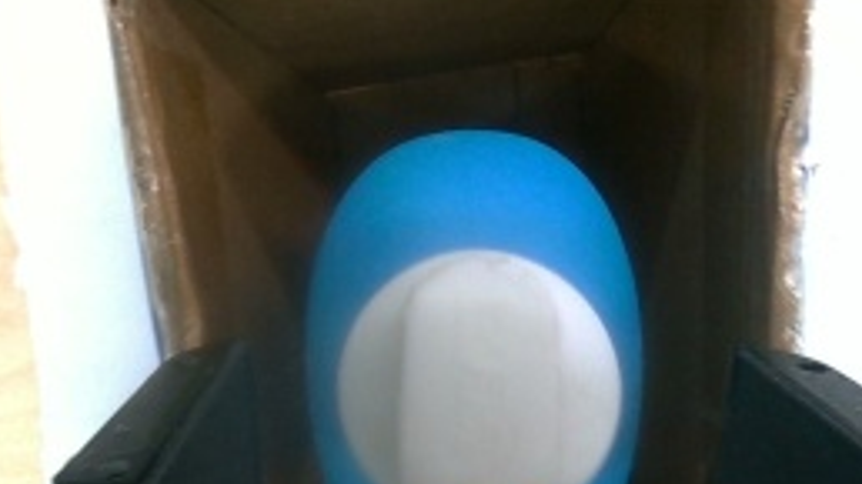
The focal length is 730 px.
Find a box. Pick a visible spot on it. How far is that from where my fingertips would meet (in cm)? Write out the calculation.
Where the fingertips would meet: at (476, 386), depth ≈ 11.4 cm
Box: at (312, 45), depth ≈ 19.0 cm
Forward = object depth - fingertip depth = 19.0 - 11.4 = 7.6 cm
Right of the fingertips ≈ -3.7 cm
Down from the fingertips ≈ -8.5 cm
Total distance = √(forward² + right² + down²) = √(7.6² + (-3.7)² + (-8.5)²) = 12.0 cm
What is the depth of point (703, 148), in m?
0.132
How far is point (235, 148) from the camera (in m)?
0.148
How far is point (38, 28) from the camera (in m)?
0.297
